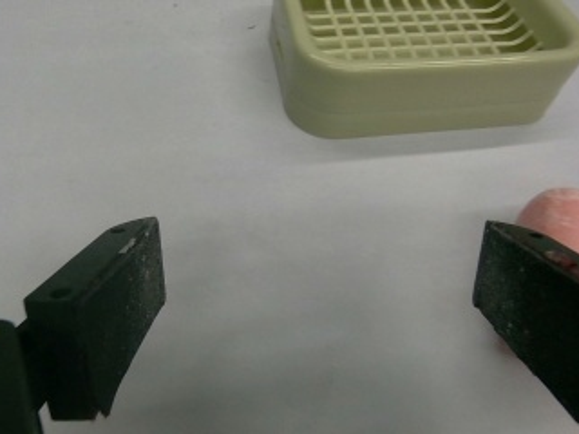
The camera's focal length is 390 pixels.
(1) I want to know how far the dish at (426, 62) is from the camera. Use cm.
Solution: 14.4 cm.
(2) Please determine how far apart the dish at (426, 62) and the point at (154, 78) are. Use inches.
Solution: 4.6 in.
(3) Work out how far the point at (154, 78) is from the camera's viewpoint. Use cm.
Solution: 17.6 cm.
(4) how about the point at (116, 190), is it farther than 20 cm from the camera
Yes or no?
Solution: No.
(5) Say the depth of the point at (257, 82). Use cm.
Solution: 17.9 cm.
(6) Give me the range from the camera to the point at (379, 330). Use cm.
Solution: 12.5 cm.
